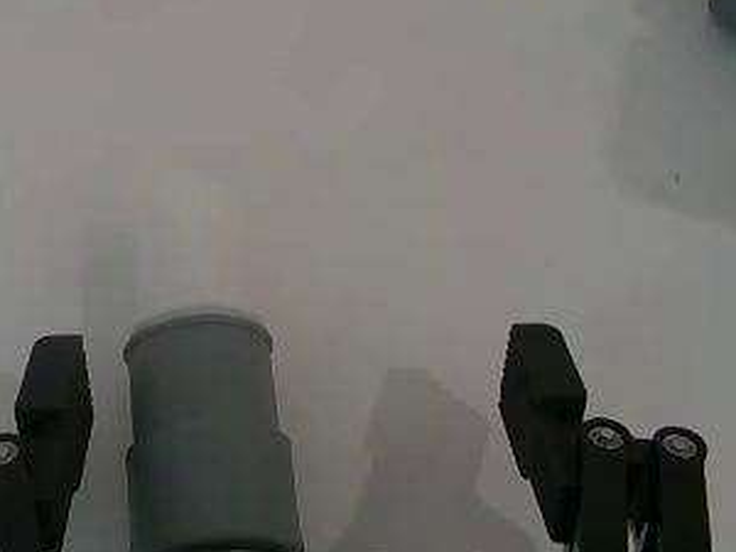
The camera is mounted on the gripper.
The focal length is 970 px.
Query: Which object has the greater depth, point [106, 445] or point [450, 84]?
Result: point [450, 84]
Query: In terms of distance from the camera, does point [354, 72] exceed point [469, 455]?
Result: yes
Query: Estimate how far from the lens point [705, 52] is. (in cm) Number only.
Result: 24.8
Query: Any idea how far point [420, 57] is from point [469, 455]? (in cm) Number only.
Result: 9.6
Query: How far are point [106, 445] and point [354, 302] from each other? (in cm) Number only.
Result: 5.4
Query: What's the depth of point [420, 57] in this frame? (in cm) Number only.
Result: 22.6
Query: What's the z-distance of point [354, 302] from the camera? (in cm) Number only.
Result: 19.0
